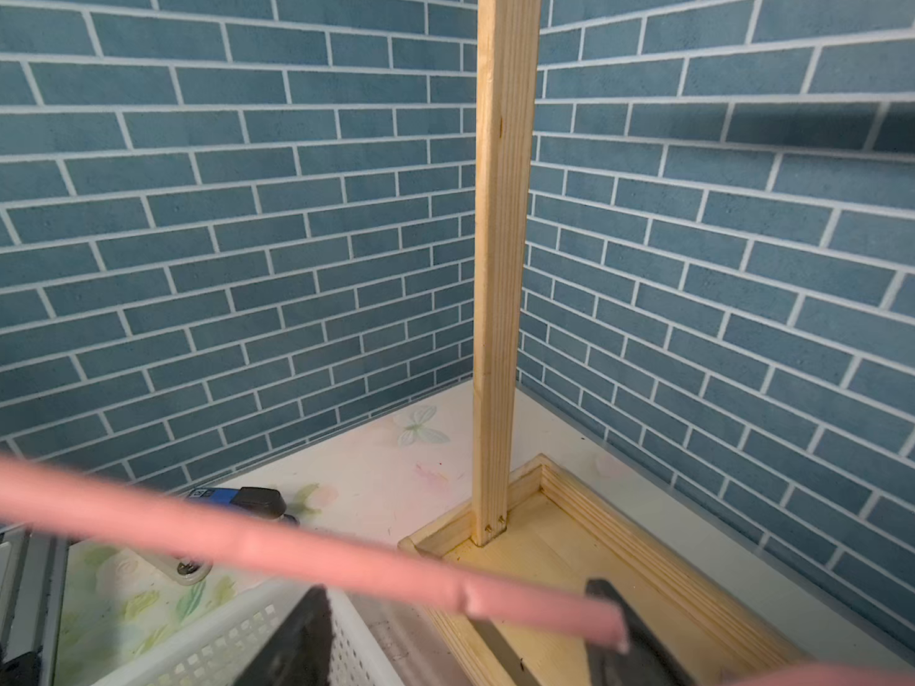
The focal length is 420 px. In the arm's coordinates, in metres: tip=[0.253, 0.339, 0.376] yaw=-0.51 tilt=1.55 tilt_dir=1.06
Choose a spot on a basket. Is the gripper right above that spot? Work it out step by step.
Basket: at (178, 678)
Where the gripper would land: (450, 599)
Gap right in the picture ≈ -0.217 m
Gap up in the picture ≈ 0.124 m, ignoring height (the point only appears below the landing spot because of the viewpoint)
Picture right, in the arm's axes = (cos(yaw), sin(yaw)) = (cos(-0.51), sin(-0.51)) = (0.873, -0.488)
Picture up, in the arm's axes = (-sin(yaw), cos(yaw)) = (0.488, 0.873)
Move = gap right × picture right + gap up × picture up = -0.217 × (0.873, -0.488) + 0.124 × (0.488, 0.873) = (-0.129, 0.214) m
Target = tip + move = (0.253, 0.339) + (-0.129, 0.214) = (0.124, 0.553) m
Distance to move = √((-0.129)² + 0.214²) = 0.250 m
Lined up (within 0.02 m)? 0.250 ≥ 0.02, so no
